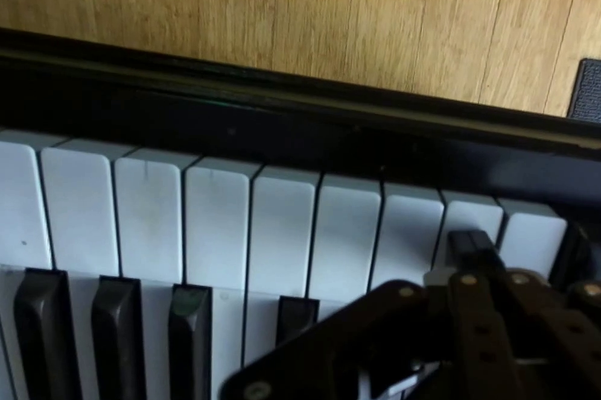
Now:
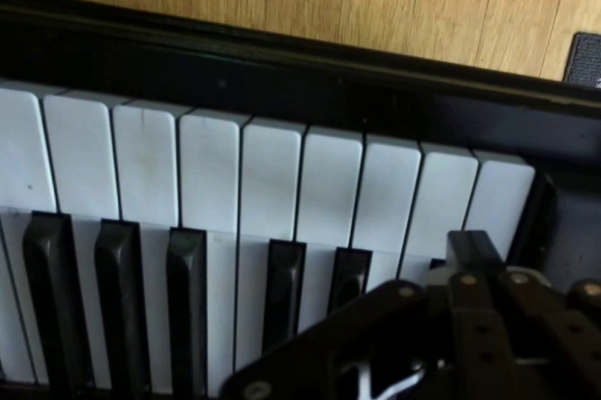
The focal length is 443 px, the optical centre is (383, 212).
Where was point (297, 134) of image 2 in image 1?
[311, 185]
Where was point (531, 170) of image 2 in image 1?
[562, 222]
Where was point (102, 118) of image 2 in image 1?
[103, 171]
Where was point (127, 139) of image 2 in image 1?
[129, 192]
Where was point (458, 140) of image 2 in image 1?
[481, 188]
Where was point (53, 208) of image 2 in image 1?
[48, 265]
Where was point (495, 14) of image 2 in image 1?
[500, 41]
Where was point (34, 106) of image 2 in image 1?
[31, 159]
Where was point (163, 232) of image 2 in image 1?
[166, 289]
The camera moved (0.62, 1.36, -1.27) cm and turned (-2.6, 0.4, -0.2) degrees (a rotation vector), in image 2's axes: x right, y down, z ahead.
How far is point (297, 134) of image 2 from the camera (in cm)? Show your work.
Same point in image 1: (311, 185)
Lens distortion: small
Corrected for the turn = (311, 185) rotated by (2.6, -0.4, 0.2) degrees = (308, 164)
Parallax in y = 164 - 134 = 30 px
Pixels from centre = 164 - 212 = -48 px
Depth = (focal length * move down - pixels from centre * move ahead) / parallax = (443 * 1.36 - (-48) * (-1.27)) / 30 = (602.48 - 60.96) / 30 = 541.52 / 30 = 18.1 cm
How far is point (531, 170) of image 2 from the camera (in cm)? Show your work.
Same point in image 1: (562, 222)
Lens distortion: small
Corrected for the turn = (562, 222) rotated by (2.6, -0.4, 0.2) degrees = (558, 203)
Parallax in y = 203 - 170 = 33 px
Pixels from centre = 203 - 212 = -9 px
Depth = (focal length * move down - pixels from centre * move ahead) / parallax = (443 * 1.36 - (-9) * (-1.27)) / 33 = (602.48 - 11.43) / 33 = 591.05 / 33 = 17.9 cm
